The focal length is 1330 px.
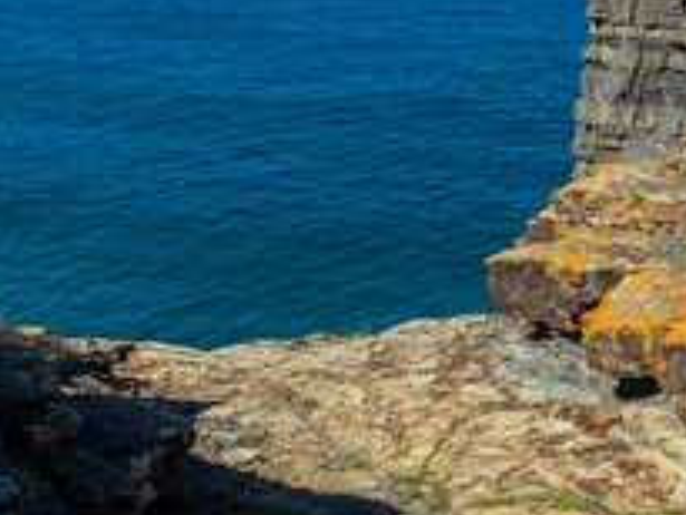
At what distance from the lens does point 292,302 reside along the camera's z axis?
45.0 metres

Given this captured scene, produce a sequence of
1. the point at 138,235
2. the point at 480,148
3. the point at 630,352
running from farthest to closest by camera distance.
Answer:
the point at 480,148
the point at 138,235
the point at 630,352

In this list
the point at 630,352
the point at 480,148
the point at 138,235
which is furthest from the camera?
the point at 480,148

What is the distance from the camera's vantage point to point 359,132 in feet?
206

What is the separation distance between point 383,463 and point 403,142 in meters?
42.7

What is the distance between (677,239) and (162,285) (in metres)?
28.0

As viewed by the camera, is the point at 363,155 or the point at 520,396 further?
the point at 363,155

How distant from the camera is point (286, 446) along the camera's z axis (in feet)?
67.8

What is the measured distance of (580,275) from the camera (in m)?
21.1

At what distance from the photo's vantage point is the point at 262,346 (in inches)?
1054

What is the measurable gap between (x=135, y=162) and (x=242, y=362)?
34893 mm

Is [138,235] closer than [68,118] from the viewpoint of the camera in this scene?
Yes

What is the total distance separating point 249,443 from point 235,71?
181 feet

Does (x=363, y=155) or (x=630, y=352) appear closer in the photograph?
(x=630, y=352)

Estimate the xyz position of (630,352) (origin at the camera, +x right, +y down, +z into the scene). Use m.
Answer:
(4.19, 1.40, 19.10)

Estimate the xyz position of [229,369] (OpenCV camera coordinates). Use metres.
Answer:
(-1.98, 1.99, 24.57)

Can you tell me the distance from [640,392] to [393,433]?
383 cm

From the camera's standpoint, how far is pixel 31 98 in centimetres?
6878

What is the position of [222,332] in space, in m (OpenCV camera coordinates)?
(-3.67, 2.33, 42.87)

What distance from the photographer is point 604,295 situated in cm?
2074

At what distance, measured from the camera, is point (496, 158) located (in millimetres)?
58834

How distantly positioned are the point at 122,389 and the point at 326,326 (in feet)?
65.5

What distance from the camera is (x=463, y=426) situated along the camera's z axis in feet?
66.1
